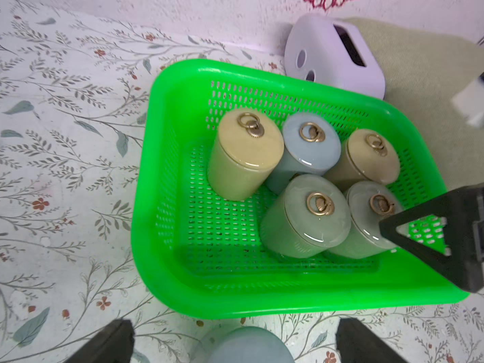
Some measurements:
- If you numbered the yellow canister at column 369, row 160 and the tea canister at column 248, row 143 from right to left, which would get number 1: the yellow canister at column 369, row 160 or the tea canister at column 248, row 143?
- The yellow canister
- If the tea canister at column 248, row 143 were nudged slightly to the left from the camera's view, would the tea canister at column 248, row 143 and the yellow canister at column 369, row 160 end up closer together or further apart?
- Further apart
